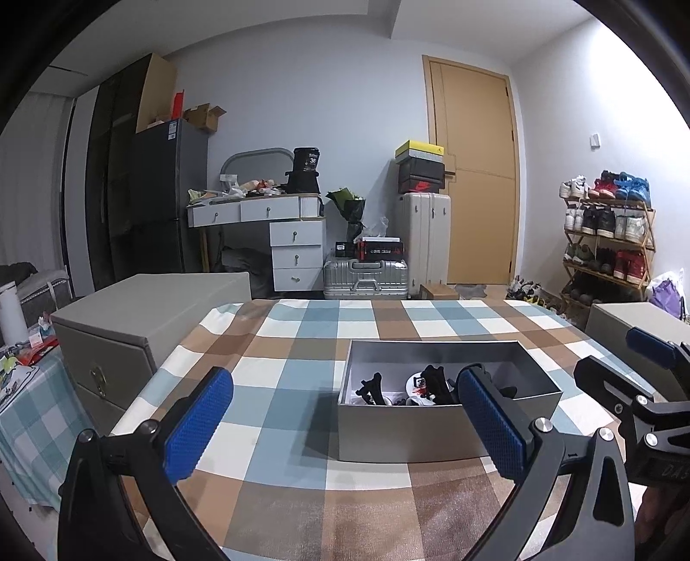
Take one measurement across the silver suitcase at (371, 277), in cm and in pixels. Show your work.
True size ~ 47.1 cm
Endpoints: (324, 277), (407, 277)
Apparent size = 407 - 324 = 83 px
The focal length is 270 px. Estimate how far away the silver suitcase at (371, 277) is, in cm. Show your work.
Distance from the camera = focal length * true size / apparent size = 270 * 47.1 / 83 = 153.2 cm
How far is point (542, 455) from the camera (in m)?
0.047
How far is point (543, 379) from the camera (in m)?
0.180
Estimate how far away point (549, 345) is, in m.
0.339
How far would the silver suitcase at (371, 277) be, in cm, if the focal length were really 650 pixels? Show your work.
Distance from the camera = focal length * true size / apparent size = 650 * 47.1 / 83 = 368.9 cm
